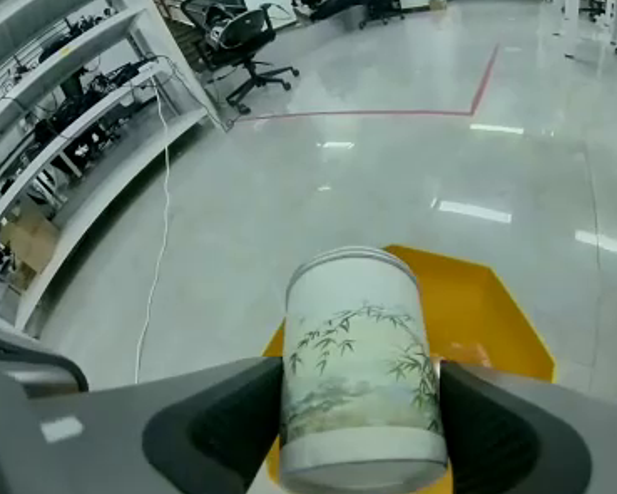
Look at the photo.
> Less than 5300 mm between the lens and the spot at pixel (233, 91)? Answer yes or no.
yes
> Can you tell if the spot at pixel (348, 416) is more than 40 mm away from the camera? Answer yes or no.
yes
> closest to cam between the spot at pixel (407, 129) and the spot at pixel (295, 97)?
the spot at pixel (407, 129)
> Camera-wise, the spot at pixel (597, 268) or the spot at pixel (198, 46), which is closer?
the spot at pixel (597, 268)
> What's the depth of the spot at pixel (539, 226) in this frame, in mm?
417 mm
> Calculate the distance from the spot at pixel (198, 46) to the spot at pixel (233, 91). Give it in mm.
647 mm
> Measure the spot at pixel (348, 416) to the spot at pixel (597, 268), straight line. Give it in mm.
607 mm
